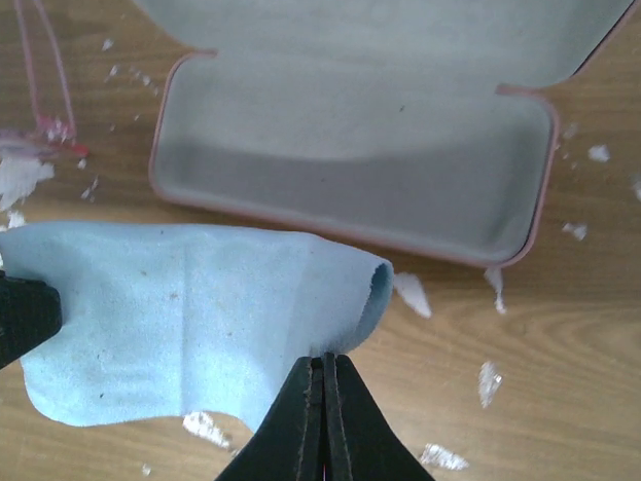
(1) please estimate depth for the surface at <233, 449>
In centimeters, please. Just the number.
Solution: 18.7
(2) please estimate depth for the surface at <140, 305>
In centimeters, please. Just the number.
Solution: 13.3
(3) please estimate depth for the surface at <63, 185>
In centimeters, please. Just the number.
Solution: 21.1
(4) please estimate depth for the surface at <441, 350>
In centimeters, please. Just the number.
Solution: 16.8
(5) please estimate depth for the surface at <556, 110>
In centimeters, please. Just the number.
Solution: 16.0
(6) please estimate depth for the surface at <312, 424>
In centimeters, please. Just the number.
Solution: 6.5
(7) At what distance from the camera does the surface at <560, 236> appear, in centimeters? Just the number.
Solution: 15.9
(8) How far off is the surface at <312, 424> from the surface at <140, 305>, in centimeters? Just the number.
Solution: 9.0
